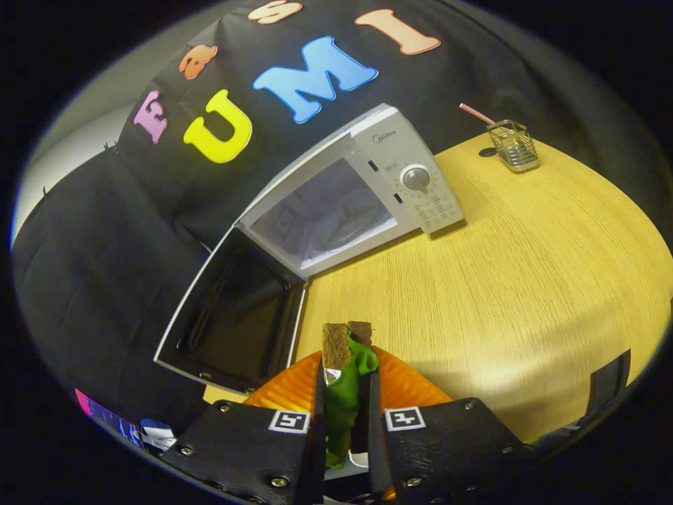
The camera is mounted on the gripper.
Input: Tell me the distance between the camera and the point at <499, 368>. In centimetres, please. Digits only.
Output: 17.3
Input: Which one is farther, camera-wise: the point at <205, 244> or the point at <423, 177>?
Output: point at <205, 244>
Input: Are the camera and the point at <409, 287> less than 70 centimeters apart?
Output: yes
